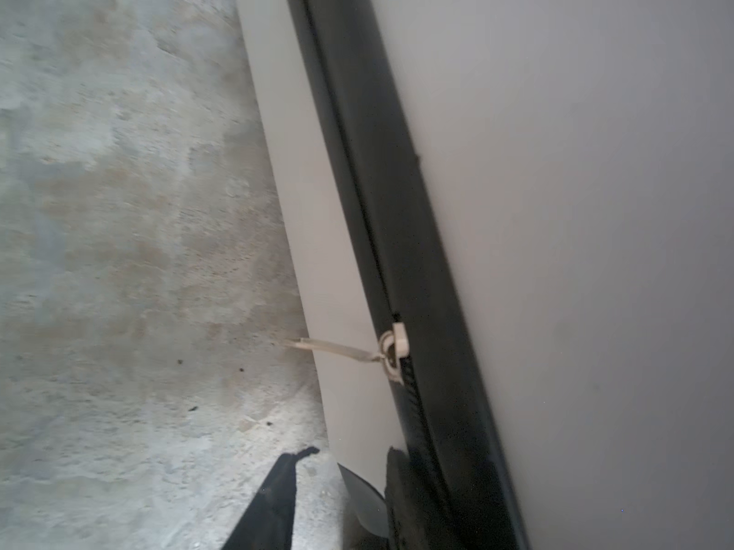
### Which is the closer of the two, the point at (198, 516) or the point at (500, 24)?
the point at (500, 24)

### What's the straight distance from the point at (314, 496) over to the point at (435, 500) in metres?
0.119 m

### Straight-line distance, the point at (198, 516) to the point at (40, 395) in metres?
0.084 m

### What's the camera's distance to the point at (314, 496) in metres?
0.163 m

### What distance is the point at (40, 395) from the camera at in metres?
0.114 m

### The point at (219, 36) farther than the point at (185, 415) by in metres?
0.053 m

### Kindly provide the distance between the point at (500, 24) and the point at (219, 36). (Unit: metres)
0.200 m

